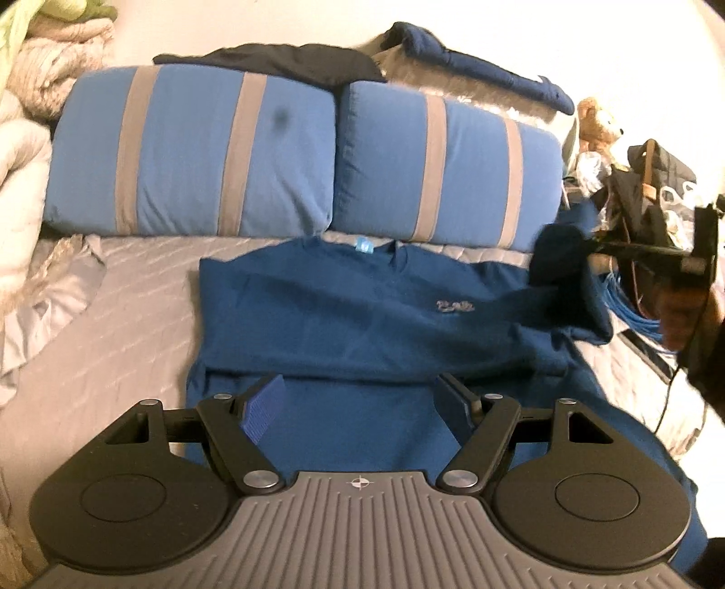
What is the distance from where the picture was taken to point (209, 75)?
0.448 m

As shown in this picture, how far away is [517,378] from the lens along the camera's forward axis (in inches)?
14.12

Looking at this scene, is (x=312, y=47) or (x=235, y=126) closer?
(x=235, y=126)

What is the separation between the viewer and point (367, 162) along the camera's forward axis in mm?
591

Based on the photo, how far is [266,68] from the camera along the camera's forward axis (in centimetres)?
49.4

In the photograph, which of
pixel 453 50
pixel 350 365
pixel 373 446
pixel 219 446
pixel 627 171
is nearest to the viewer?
pixel 219 446

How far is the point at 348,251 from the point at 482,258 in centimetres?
28.1

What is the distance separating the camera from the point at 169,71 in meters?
0.415

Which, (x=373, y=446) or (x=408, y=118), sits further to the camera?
(x=408, y=118)

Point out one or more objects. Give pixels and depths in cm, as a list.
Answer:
- navy sweatshirt (363, 313): 41.4 cm
- bed (113, 326): 33.1 cm
- striped pillows (195, 154): 47.5 cm

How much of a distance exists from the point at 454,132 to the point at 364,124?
184 mm

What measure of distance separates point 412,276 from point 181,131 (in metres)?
0.461

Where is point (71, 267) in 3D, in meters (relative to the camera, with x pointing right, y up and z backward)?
(-0.441, 0.053, -0.376)

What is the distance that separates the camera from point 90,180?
399 millimetres

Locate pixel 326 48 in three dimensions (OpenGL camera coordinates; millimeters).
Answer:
(-72, 557, -584)

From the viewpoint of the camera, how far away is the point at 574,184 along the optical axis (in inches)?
27.50

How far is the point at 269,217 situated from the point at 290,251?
102mm

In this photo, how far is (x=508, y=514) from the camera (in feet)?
0.156
